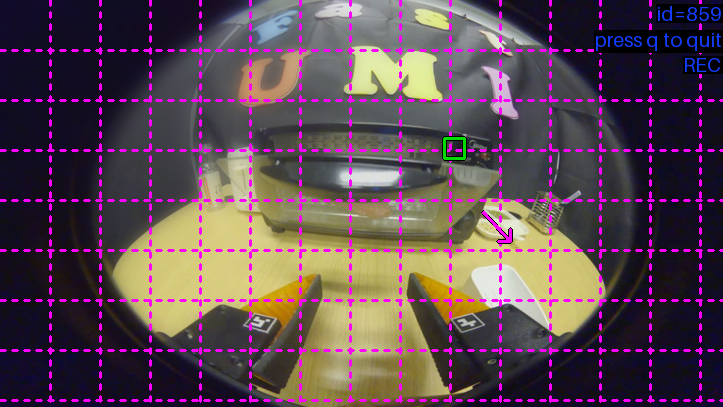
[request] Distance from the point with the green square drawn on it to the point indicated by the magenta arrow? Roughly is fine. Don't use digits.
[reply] twenty-seven centimetres
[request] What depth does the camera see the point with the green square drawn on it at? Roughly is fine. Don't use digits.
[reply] twenty-one centimetres
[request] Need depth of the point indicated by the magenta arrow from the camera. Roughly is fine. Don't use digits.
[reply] twenty-nine centimetres
